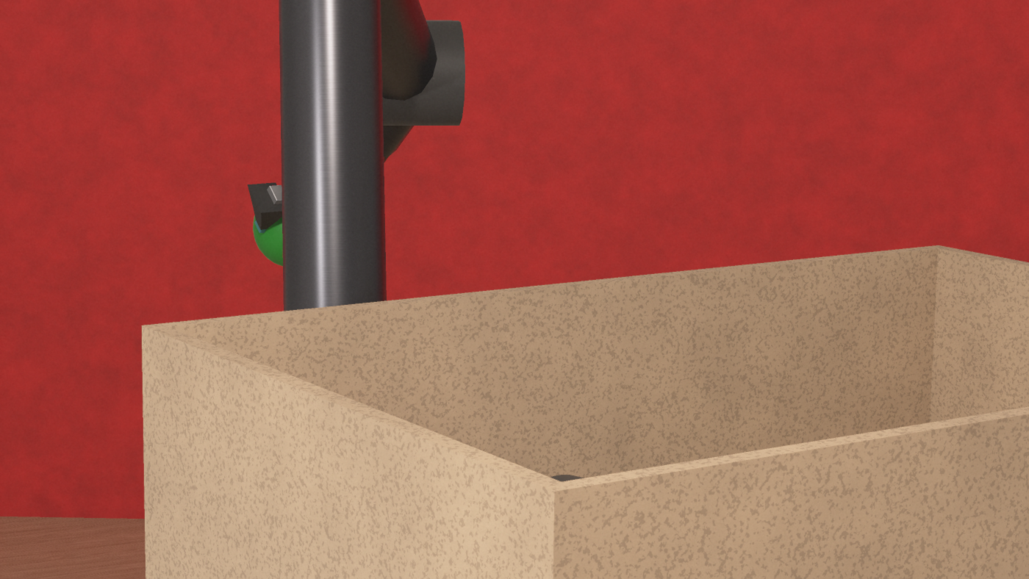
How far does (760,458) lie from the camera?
933mm

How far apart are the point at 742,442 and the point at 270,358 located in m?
0.359

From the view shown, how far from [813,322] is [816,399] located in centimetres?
5.3

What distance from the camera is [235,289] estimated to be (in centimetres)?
434.9

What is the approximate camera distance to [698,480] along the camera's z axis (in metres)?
0.916

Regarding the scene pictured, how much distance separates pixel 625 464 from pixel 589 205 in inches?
115.49

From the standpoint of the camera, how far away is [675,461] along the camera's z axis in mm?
1414

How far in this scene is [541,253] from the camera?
4329 millimetres

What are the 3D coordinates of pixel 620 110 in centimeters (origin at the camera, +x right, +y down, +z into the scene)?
(20.7, -34.9, 427.8)

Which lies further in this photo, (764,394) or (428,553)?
(764,394)

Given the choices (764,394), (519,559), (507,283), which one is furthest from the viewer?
(507,283)

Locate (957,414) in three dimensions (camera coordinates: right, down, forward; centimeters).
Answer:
(30.6, 8.7, 151.3)

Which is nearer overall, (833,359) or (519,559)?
(519,559)

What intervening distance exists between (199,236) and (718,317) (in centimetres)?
301.4

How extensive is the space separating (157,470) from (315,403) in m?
0.196

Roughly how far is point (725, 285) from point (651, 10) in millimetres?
2882

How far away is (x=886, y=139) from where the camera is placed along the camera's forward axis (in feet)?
14.046

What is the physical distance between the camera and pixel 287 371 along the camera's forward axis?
4.087 feet

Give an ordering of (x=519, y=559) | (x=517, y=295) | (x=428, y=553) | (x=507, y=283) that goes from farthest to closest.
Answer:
(x=507, y=283)
(x=517, y=295)
(x=428, y=553)
(x=519, y=559)

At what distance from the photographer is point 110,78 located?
427.9 cm

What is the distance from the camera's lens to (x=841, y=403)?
1.487 metres

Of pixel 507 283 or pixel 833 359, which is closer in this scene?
pixel 833 359

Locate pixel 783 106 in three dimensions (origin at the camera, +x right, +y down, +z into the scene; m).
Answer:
(0.525, -0.357, 4.272)
